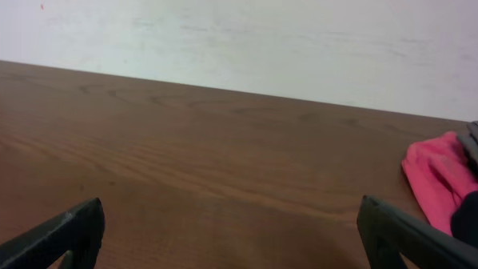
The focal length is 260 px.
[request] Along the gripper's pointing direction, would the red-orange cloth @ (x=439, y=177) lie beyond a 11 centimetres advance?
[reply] Yes
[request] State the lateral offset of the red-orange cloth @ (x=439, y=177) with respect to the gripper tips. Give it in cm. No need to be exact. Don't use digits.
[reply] Right by twenty-nine centimetres
